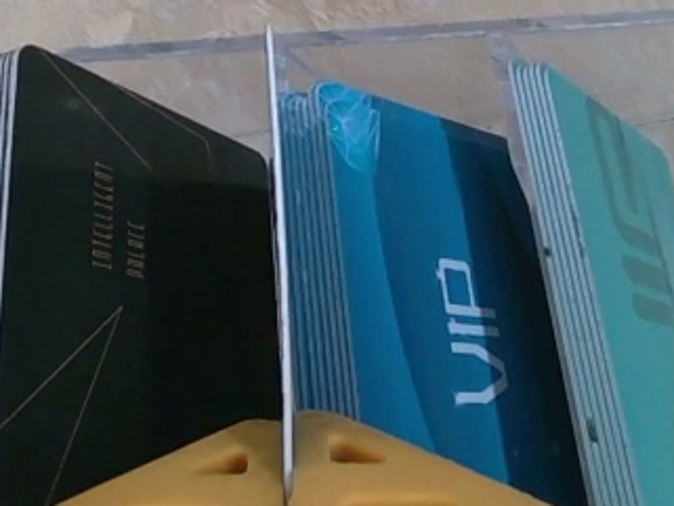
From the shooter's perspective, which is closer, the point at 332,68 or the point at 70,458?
the point at 70,458

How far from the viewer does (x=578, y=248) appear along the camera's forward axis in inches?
4.45

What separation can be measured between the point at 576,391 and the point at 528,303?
0.61 inches

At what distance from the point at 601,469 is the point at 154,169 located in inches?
2.71

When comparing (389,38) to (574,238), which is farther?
(389,38)

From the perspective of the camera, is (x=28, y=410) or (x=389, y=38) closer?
(x=28, y=410)

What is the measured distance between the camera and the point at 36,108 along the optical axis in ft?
0.322

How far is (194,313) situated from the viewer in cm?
11.2

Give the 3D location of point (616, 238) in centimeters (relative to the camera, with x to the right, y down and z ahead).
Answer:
(3.8, -0.2, 11.7)

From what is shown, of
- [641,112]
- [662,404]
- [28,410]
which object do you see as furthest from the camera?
[641,112]

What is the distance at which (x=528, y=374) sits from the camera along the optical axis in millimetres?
115

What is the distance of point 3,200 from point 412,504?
5.6 cm

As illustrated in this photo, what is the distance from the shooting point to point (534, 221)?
0.116 metres

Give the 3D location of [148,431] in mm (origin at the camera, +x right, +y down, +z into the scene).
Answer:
(-23, 22, 101)

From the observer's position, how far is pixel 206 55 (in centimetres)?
18.6

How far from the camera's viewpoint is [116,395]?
0.098 m

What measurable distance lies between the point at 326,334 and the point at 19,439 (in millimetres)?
38

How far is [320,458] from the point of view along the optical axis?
82 mm

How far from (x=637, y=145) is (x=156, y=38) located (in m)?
0.113

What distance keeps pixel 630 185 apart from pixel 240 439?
7.1 cm

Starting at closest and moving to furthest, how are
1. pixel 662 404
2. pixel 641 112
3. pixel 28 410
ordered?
pixel 28 410 → pixel 662 404 → pixel 641 112

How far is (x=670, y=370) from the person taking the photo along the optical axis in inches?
4.52

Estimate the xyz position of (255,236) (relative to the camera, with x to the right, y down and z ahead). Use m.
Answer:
(-0.013, -0.003, 0.127)
